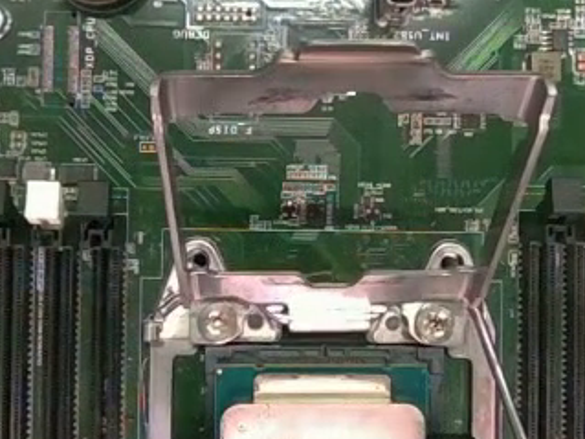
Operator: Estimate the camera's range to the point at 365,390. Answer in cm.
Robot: 15.3 centimeters
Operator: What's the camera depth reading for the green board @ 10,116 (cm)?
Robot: 15.9 centimeters
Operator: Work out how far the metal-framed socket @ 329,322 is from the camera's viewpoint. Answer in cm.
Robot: 15.7 centimeters
